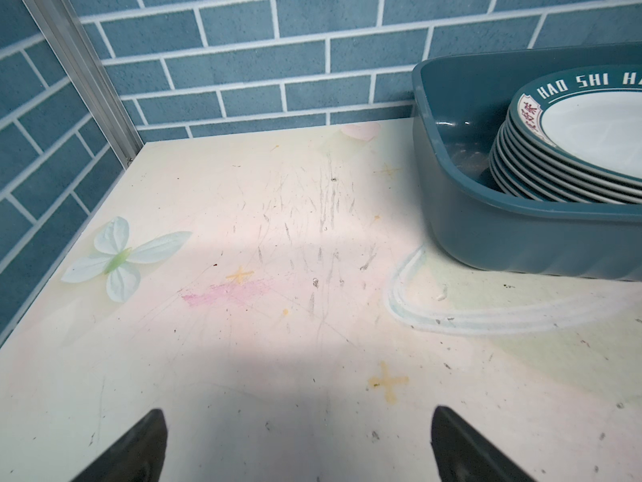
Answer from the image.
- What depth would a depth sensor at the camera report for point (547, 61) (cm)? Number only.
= 31.4
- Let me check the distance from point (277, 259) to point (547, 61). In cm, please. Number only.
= 33.6
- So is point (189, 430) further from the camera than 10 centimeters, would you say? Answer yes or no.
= Yes
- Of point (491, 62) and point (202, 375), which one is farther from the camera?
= point (491, 62)
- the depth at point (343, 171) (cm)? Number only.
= 31.9
